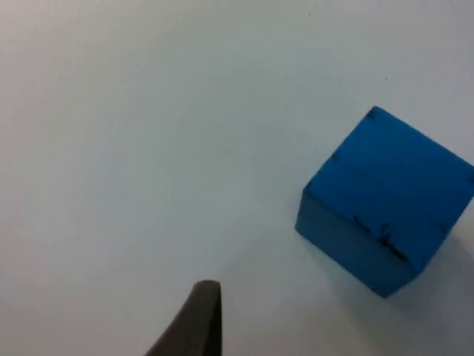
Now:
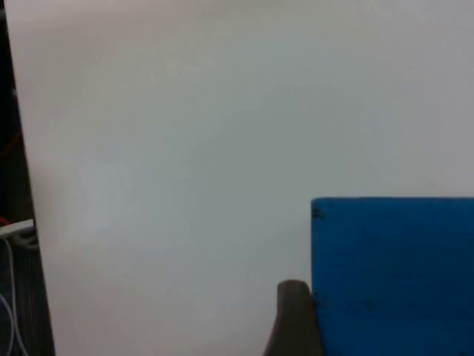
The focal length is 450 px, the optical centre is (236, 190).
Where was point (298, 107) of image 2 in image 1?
[105, 24]
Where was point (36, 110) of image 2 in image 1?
out of view
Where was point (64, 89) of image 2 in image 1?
out of view
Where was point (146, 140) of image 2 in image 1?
out of view
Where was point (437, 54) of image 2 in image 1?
out of view
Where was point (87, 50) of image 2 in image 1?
out of view
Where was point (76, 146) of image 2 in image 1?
out of view
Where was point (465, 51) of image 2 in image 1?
out of view
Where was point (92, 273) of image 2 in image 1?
out of view
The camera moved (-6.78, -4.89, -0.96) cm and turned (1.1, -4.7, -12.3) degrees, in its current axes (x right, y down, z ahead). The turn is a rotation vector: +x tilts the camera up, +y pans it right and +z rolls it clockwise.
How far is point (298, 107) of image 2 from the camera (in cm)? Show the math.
Same point in image 1: (105, 24)
Lens distortion: small
Corrected for the turn = (105, 24) rotated by (-1.1, 4.7, 12.3) degrees = (181, 17)
Disparity in x = 181 - 298 = -117 px
Pixels from centre = 181 - 236 = -55 px
Depth = (focal length · move right - pixels from centre · move ahead) / disparity = (450 · (-6.78) - (-55) · (-0.96)) / (-117) = (-3051 - 52.8) / (-117) = -3103.8 / (-117) = 26.5 cm
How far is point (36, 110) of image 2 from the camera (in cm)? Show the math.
Same point in image 1: out of view, so can't triangulate
Depth ≈ 27.0 cm
